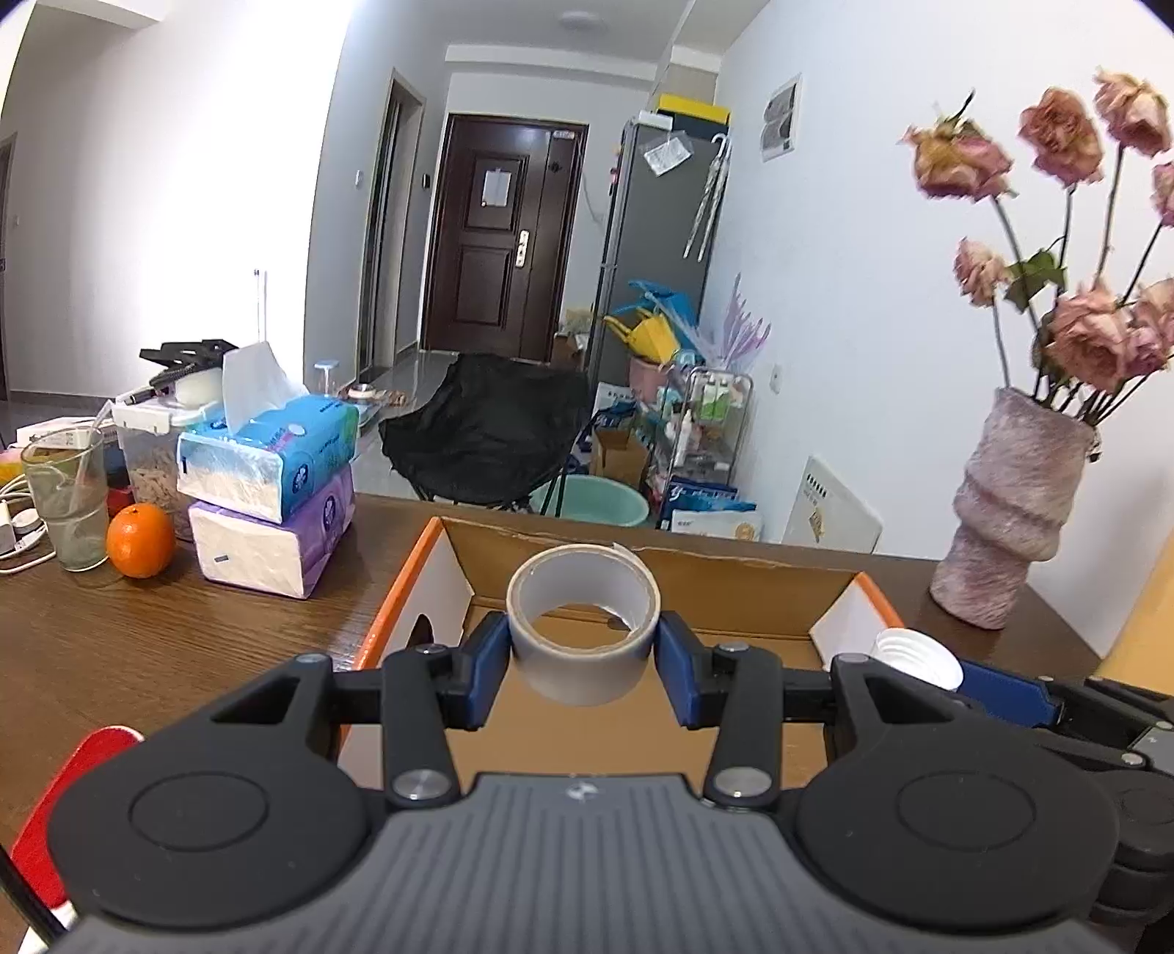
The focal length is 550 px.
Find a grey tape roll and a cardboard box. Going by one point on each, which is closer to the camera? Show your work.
Grey tape roll: at (609, 577), depth ≈ 16.0 cm
Cardboard box: at (617, 455), depth ≈ 224.8 cm
Compare the depths: 16.0 < 224.8
Answer: grey tape roll
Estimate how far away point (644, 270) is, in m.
2.789
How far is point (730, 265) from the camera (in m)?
2.414
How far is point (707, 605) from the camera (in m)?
0.410
